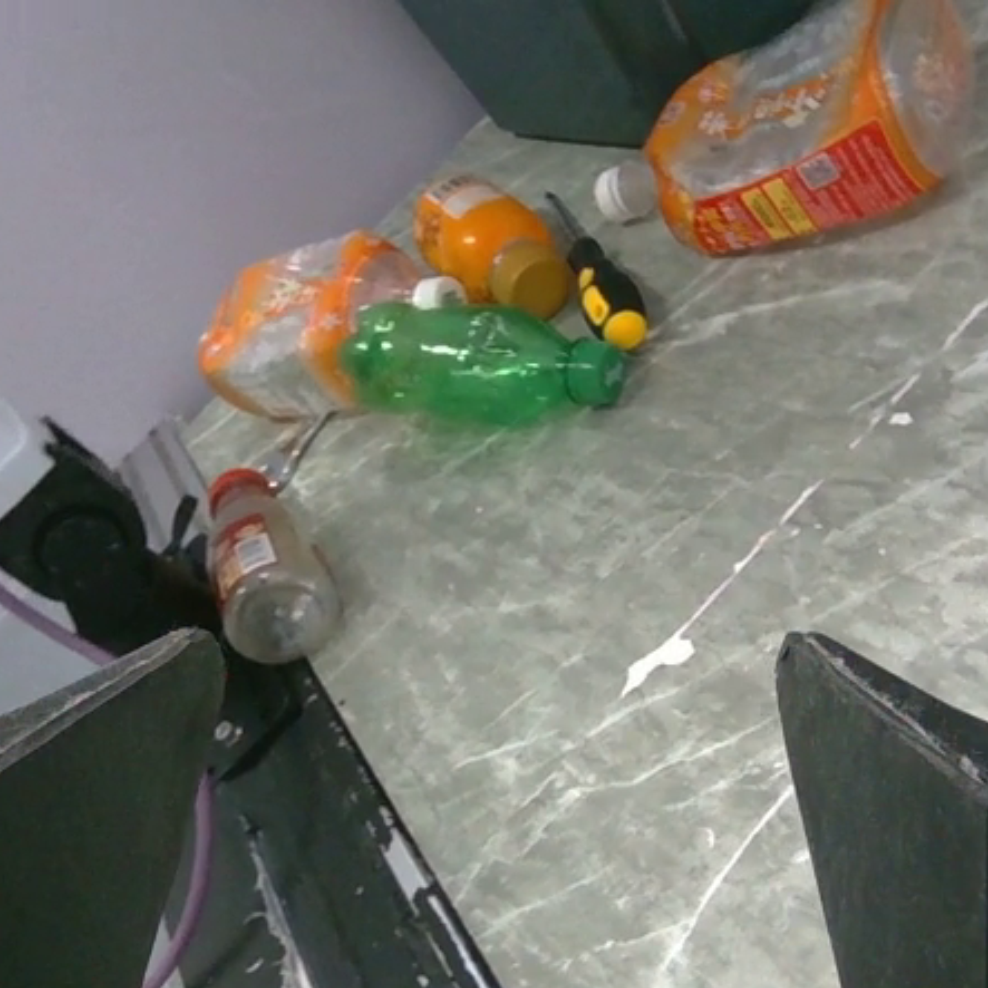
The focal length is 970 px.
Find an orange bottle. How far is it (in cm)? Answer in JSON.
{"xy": [482, 235], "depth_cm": 54.6}
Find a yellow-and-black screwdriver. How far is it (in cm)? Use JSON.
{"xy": [607, 291], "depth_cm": 48.9}
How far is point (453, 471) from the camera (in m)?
0.52
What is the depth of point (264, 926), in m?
0.41
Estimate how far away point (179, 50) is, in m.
0.67
